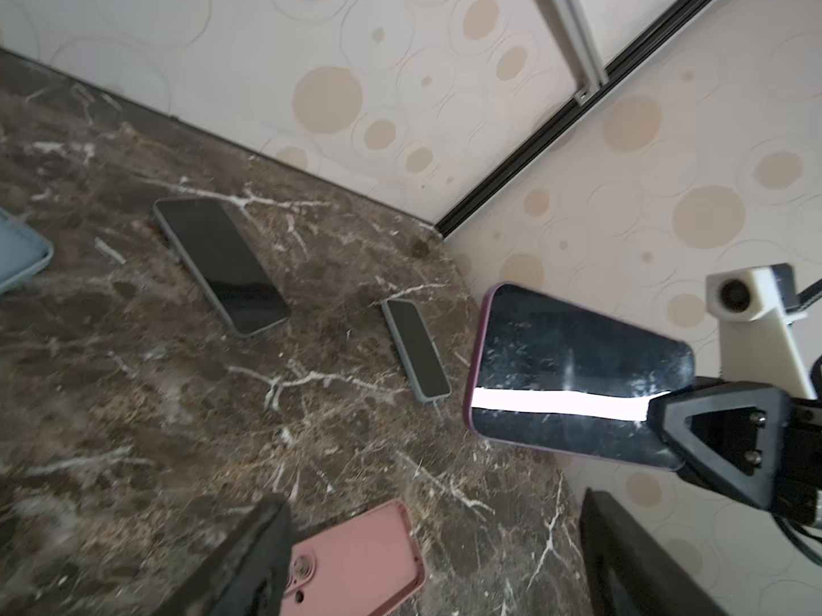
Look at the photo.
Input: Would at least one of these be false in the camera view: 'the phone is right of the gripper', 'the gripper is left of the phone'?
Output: no
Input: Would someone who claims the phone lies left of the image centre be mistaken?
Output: yes
